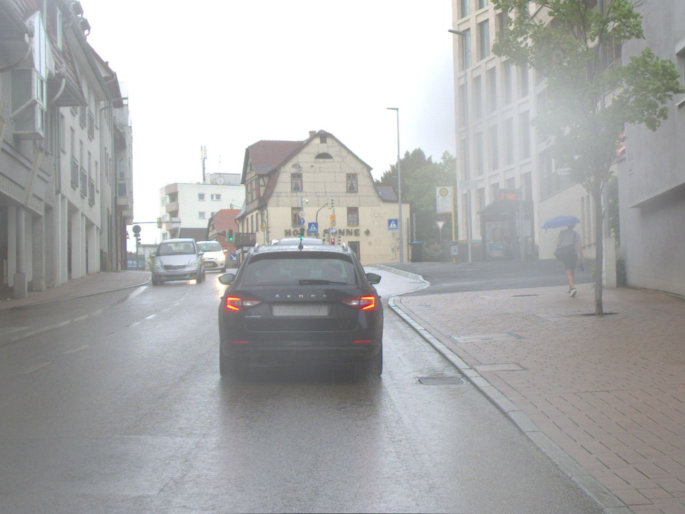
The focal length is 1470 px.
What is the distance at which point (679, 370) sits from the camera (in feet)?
51.4

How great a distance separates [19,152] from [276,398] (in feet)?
86.3

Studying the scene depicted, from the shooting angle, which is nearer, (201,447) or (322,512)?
(322,512)

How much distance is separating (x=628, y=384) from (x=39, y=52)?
1092 inches

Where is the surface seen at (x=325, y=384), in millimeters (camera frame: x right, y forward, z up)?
(-174, 15071, -1294)

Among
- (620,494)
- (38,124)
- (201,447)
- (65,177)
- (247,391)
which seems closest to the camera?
(620,494)

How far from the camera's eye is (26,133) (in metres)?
39.9

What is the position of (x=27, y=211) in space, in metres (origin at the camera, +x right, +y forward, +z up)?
(-10.75, 49.97, 1.53)

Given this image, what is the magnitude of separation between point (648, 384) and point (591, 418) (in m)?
2.35

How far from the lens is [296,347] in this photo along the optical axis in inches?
578

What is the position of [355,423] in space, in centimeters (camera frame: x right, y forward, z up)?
(11, 1239, -140)

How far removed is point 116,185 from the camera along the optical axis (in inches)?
2634

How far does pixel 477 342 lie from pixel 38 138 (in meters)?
23.1

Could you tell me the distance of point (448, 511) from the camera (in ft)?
27.3

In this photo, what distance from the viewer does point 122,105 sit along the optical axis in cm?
6548

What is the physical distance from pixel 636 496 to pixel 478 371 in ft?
26.2

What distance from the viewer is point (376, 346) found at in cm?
1485

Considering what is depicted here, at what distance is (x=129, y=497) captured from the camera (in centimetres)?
879

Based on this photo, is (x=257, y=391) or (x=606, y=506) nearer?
(x=606, y=506)

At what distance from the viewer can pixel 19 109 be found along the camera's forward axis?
3899cm

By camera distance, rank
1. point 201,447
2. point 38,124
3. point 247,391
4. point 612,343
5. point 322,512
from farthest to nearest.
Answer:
point 38,124
point 612,343
point 247,391
point 201,447
point 322,512

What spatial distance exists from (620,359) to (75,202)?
36836 mm

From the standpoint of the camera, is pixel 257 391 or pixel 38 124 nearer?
pixel 257 391
